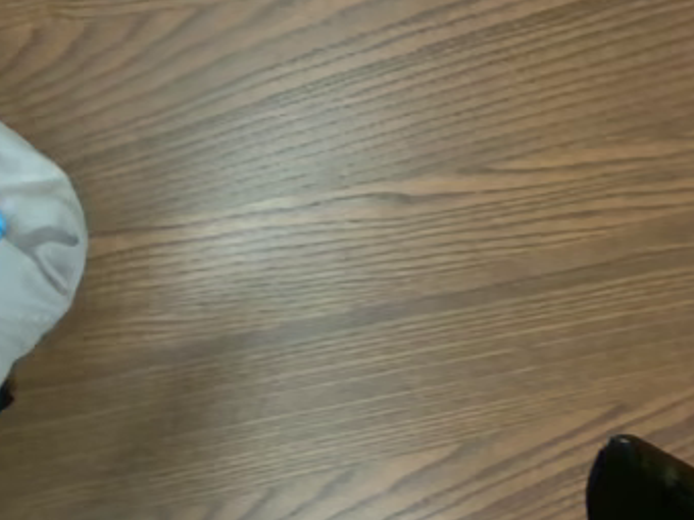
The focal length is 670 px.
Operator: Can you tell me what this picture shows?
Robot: A mostly bare brown wood-grain surface is seen up close, with a pale rounded object at the left edge and a black object in the bottom right corner.
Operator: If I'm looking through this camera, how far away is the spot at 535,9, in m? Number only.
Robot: 0.427
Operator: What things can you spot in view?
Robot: wood-grain surface, pale rounded object with a blue spot, black objects at the edges
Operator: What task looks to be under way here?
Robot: No clear task is visible
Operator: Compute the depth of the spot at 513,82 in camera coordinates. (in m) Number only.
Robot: 0.424
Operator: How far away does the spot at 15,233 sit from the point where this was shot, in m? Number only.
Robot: 0.280
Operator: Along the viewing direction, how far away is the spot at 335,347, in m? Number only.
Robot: 0.398
